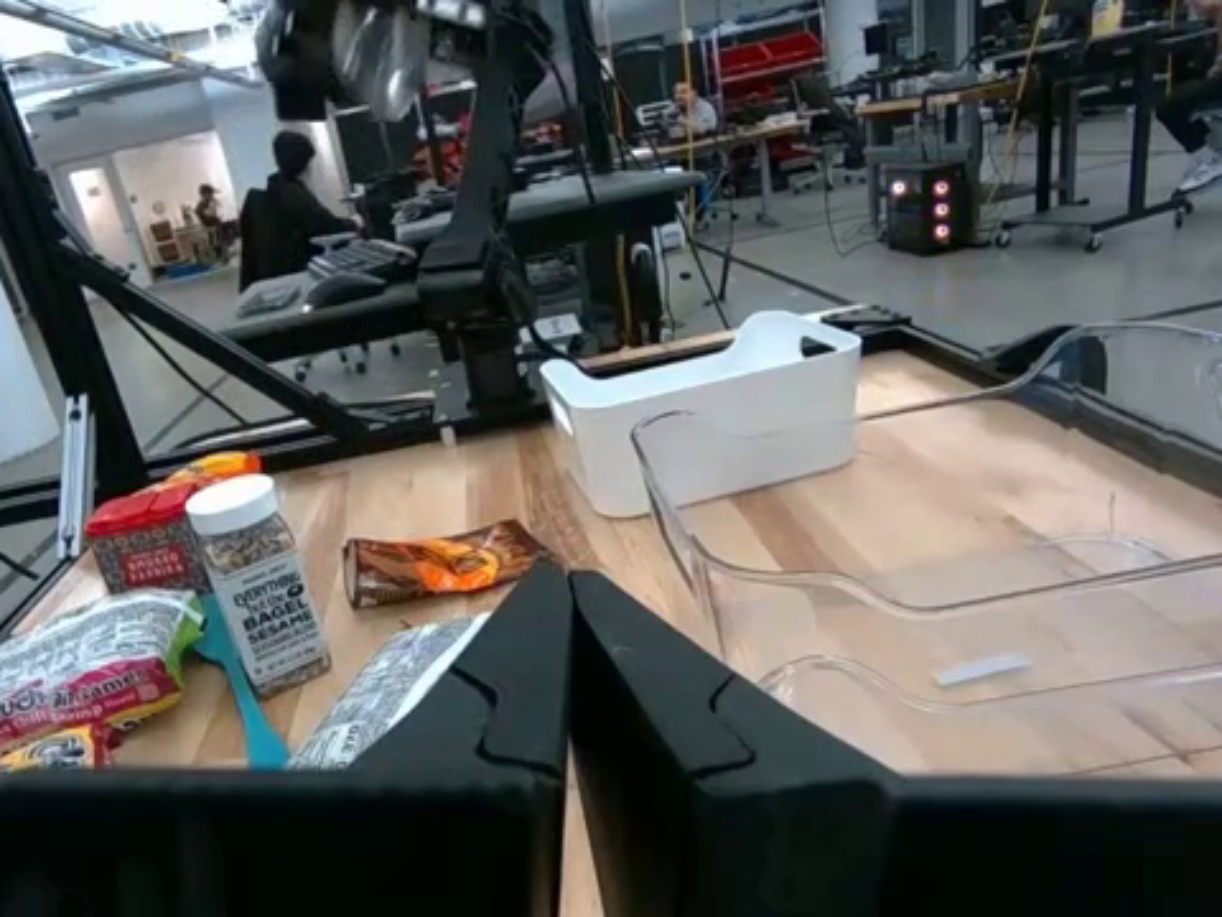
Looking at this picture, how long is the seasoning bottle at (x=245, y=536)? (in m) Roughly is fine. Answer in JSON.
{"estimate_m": 0.11}
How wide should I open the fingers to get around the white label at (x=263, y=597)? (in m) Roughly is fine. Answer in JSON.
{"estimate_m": 0.04}
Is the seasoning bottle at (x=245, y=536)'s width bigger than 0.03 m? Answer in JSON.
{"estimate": true}
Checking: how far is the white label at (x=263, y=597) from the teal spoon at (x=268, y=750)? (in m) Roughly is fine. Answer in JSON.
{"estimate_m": 0.08}
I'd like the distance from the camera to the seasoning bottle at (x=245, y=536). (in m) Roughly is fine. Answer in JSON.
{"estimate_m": 0.41}
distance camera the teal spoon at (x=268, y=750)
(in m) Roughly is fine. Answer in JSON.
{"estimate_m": 0.39}
